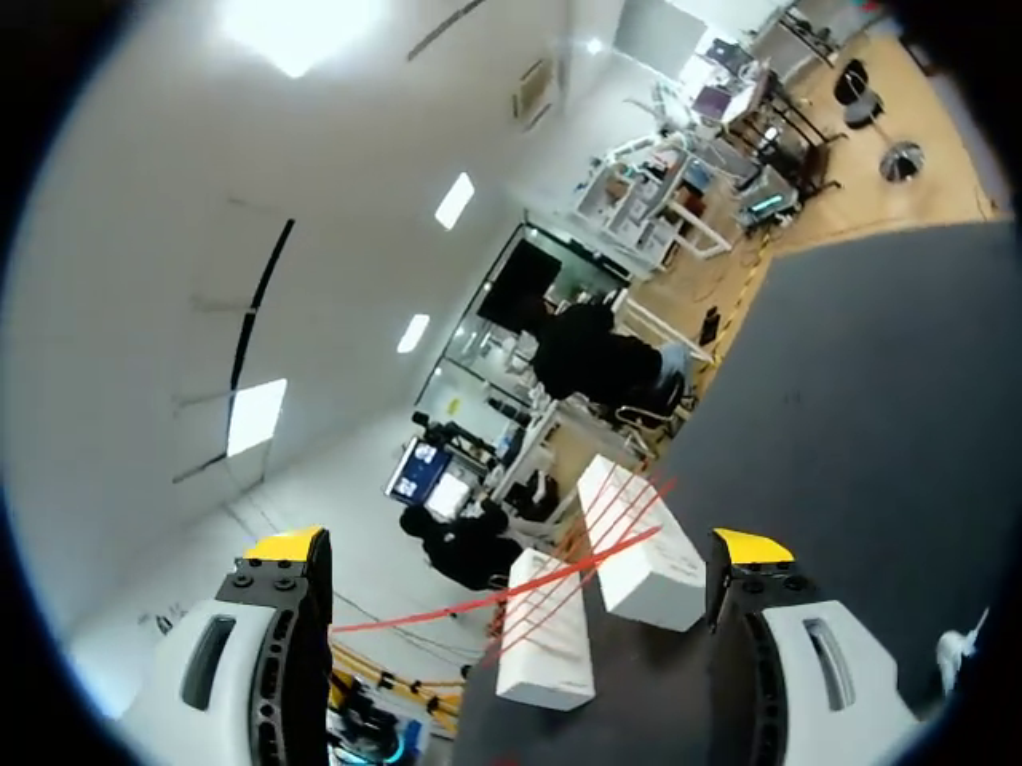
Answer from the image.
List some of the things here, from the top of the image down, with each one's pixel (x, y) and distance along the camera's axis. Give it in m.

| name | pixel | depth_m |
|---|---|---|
| ceiling light | [447, 214] | 3.421 |
| white shelf | [637, 230] | 4.026 |
| computer monitor | [530, 270] | 2.134 |
| ceiling light | [417, 326] | 4.680 |
| ceiling light | [256, 412] | 2.044 |
| black office chair | [653, 412] | 1.428 |
| desk | [535, 434] | 2.034 |
| computer monitor | [422, 465] | 2.564 |
| computer monitor | [451, 492] | 2.650 |
| white rectangular block | [660, 580] | 0.242 |
| white rectangular block | [546, 663] | 0.320 |

